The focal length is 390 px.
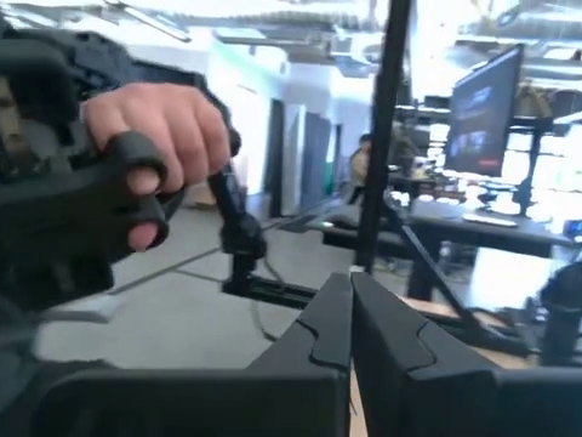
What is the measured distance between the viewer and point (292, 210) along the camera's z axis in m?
5.300

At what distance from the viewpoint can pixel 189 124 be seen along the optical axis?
0.201 metres

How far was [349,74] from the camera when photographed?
5.473 meters

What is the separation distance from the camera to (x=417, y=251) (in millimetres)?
686

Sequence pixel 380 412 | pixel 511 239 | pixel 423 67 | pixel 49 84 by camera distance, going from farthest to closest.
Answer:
pixel 423 67, pixel 511 239, pixel 49 84, pixel 380 412

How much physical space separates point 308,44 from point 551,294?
5.345m

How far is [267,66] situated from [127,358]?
176.05 inches

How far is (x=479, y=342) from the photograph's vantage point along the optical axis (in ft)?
2.160

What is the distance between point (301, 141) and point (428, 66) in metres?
1.860

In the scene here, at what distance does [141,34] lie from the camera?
5099 millimetres

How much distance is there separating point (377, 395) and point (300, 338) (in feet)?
0.072

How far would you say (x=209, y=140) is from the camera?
21.0 centimetres

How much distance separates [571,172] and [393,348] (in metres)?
5.764

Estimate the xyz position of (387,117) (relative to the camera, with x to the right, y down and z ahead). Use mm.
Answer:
(166, -173, 659)

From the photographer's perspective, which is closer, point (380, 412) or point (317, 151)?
point (380, 412)

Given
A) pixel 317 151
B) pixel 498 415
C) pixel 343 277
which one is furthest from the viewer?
pixel 317 151

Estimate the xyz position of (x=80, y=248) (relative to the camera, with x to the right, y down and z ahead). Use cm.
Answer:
(-9.6, 1.4, 18.5)

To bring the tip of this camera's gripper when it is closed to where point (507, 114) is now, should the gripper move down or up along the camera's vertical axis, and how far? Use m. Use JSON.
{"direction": "up", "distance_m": 0.298}

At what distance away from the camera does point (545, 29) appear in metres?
3.736

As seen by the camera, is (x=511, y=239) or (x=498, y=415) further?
(x=511, y=239)

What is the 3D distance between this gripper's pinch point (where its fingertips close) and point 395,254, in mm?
1140

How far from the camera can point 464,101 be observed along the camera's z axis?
1355mm

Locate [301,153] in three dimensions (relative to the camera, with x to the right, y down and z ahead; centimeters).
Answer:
(15.2, -89.0, 539.1)

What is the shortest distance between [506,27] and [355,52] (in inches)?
75.73

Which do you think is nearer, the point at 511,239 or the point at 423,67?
the point at 511,239

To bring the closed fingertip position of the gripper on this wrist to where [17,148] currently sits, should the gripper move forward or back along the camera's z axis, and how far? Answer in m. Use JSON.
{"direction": "forward", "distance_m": 0.060}

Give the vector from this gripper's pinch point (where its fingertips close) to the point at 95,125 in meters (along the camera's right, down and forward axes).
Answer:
(-0.105, -0.060, 0.073)
